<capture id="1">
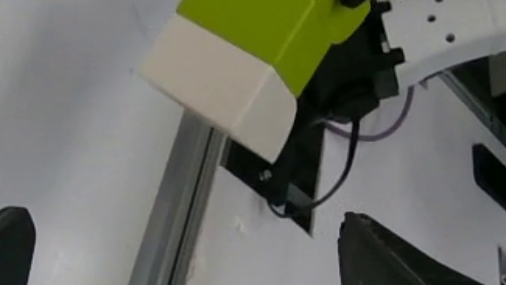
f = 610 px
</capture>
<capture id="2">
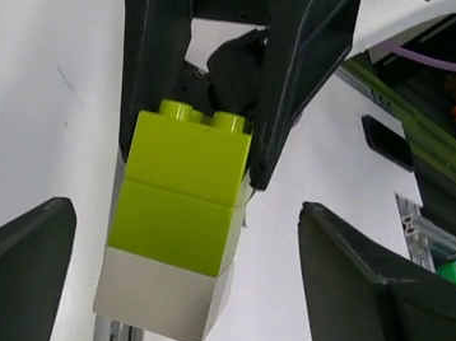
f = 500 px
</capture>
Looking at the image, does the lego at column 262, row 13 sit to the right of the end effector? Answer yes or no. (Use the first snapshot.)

Yes

